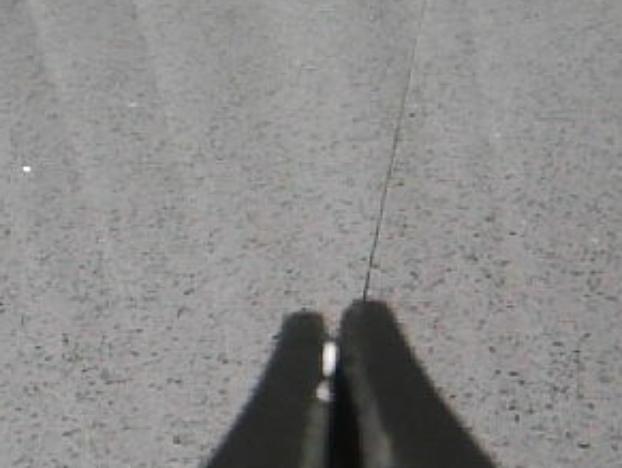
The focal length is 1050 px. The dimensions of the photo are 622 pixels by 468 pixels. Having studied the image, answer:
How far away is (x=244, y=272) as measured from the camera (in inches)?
18.05

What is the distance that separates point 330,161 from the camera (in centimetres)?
51.8

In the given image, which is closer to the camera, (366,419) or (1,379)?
(366,419)

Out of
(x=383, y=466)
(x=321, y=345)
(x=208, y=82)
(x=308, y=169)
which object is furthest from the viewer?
(x=208, y=82)

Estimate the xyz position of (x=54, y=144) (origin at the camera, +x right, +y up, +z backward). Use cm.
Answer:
(-13.7, 4.8, -56.4)

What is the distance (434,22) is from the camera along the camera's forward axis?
0.624m

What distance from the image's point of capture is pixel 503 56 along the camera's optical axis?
0.581 metres

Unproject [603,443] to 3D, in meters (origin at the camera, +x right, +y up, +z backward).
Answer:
(0.098, -0.069, -0.363)

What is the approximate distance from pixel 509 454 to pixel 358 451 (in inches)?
11.32

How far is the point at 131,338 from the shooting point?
0.434 meters

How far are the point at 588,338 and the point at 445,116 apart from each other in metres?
0.173

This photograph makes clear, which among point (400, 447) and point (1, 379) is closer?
point (400, 447)

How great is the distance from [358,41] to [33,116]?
0.630ft

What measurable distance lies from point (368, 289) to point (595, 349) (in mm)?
94

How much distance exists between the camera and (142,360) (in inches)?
16.65

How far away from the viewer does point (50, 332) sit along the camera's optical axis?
442 mm

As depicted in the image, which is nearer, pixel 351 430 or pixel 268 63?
pixel 351 430

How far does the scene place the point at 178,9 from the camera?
681 millimetres

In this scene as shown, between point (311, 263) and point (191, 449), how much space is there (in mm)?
105

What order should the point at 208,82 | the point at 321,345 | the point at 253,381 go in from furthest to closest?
the point at 208,82
the point at 253,381
the point at 321,345

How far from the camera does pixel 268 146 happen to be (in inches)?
21.12

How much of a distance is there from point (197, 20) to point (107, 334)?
290 millimetres

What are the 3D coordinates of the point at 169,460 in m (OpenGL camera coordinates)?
(-0.049, -0.078, -0.381)
